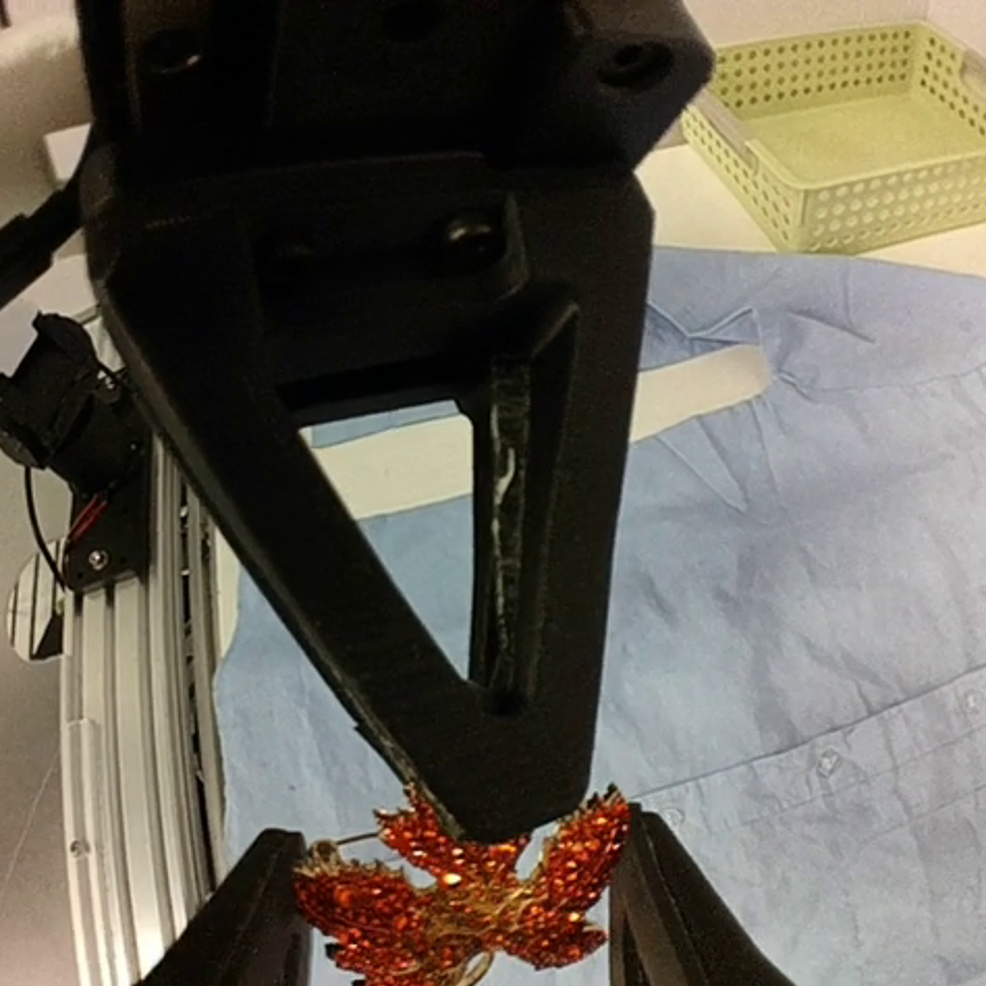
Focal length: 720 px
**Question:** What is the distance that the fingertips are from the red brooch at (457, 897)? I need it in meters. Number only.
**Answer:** 0.007

